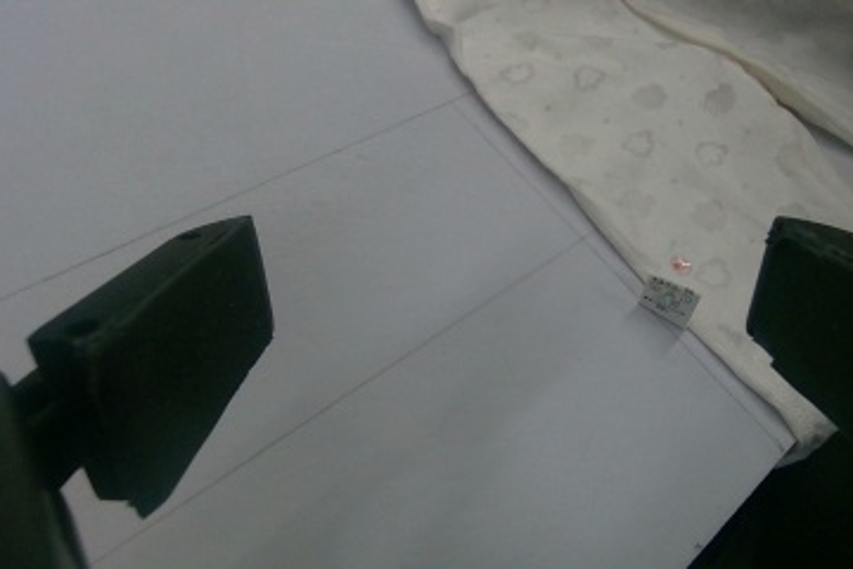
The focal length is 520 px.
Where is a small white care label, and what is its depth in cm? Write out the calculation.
Position in the image: (671, 297)
Opposite edges: (645, 288), (692, 311)
Apparent span = sqrt((692 - 645)**2 + (311 - 288)**2) = 52 px
True span ~ 1.8 cm
Distance from the camera = focal length * true span / apparent span = 520 * 1.8 / 52 = 18.0 cm
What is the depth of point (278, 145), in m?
0.216
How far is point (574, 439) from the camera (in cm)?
17.2
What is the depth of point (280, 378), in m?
0.169
